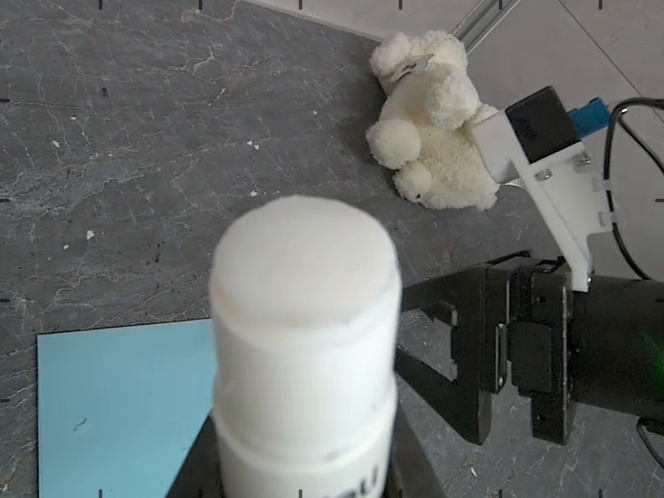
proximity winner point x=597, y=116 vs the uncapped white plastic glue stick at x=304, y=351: the uncapped white plastic glue stick at x=304, y=351
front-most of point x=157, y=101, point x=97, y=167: point x=97, y=167
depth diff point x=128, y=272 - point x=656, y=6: -32.1 cm
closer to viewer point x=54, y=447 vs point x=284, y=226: point x=284, y=226
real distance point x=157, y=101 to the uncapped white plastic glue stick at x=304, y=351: 38.5 cm
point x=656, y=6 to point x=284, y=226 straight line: 78.3 cm
